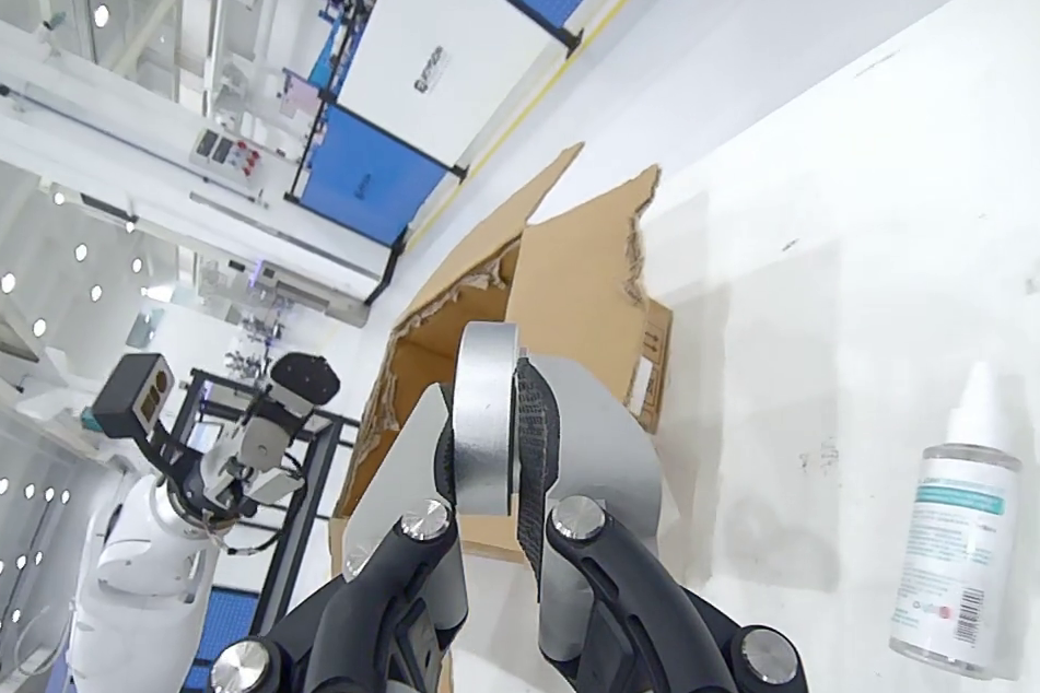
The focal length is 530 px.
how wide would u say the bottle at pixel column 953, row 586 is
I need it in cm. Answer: 4.2 cm.
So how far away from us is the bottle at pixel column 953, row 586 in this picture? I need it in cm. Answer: 20.7 cm.
